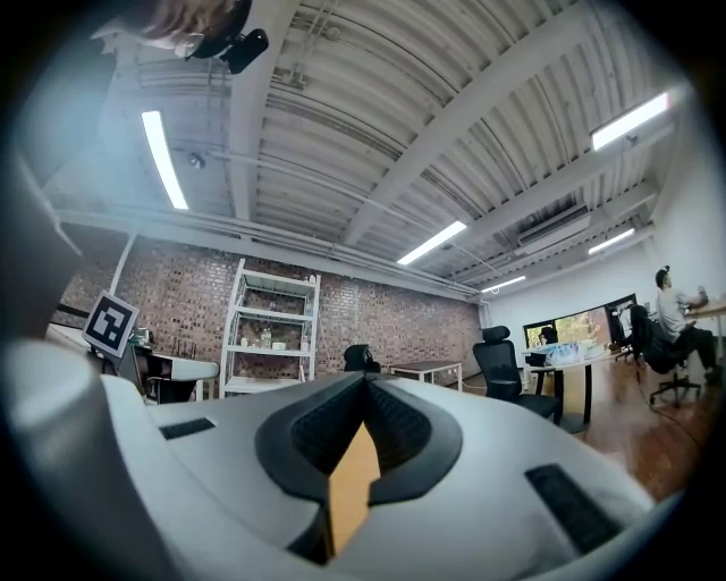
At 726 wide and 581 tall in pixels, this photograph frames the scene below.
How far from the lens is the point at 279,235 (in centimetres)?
214.6

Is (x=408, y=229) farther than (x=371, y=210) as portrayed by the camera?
Yes

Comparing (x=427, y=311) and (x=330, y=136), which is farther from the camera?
(x=427, y=311)

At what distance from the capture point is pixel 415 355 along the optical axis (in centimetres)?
311.0

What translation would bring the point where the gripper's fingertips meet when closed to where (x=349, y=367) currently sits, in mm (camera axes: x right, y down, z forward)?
(-103, 568, 1140)

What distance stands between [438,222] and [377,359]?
238.2cm

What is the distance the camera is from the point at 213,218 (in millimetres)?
1673

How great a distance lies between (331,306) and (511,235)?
134.01 inches

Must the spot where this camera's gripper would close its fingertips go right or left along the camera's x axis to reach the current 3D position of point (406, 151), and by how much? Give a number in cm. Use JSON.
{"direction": "right", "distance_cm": 42.0}

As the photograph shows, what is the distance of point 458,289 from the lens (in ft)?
13.338

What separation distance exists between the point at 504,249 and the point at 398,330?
2.727 meters

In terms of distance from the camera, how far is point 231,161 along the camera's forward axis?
1113 millimetres

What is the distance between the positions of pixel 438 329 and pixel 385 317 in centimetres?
149.0

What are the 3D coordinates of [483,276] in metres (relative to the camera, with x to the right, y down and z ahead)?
(2.916, -0.249, 3.692)

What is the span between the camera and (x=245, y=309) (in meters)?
1.513

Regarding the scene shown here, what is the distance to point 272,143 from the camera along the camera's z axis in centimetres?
128.3

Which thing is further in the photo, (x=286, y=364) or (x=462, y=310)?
(x=462, y=310)

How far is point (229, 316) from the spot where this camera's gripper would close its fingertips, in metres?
1.812

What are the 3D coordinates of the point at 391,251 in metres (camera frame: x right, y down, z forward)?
(0.525, -0.669, 3.193)

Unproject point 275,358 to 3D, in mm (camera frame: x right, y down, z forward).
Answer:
(-1165, 935, 2001)

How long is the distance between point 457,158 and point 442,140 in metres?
0.510

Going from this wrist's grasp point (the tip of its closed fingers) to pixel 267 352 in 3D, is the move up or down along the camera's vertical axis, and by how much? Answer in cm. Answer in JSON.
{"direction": "down", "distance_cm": 61.3}

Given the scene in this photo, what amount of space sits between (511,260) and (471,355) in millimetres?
2632

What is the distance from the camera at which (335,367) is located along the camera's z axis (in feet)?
7.707

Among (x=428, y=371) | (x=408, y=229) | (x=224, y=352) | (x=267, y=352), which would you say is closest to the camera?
(x=224, y=352)

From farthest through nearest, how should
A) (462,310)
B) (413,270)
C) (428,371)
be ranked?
(462,310) → (413,270) → (428,371)

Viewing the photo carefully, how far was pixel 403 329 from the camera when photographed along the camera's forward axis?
3.169 m
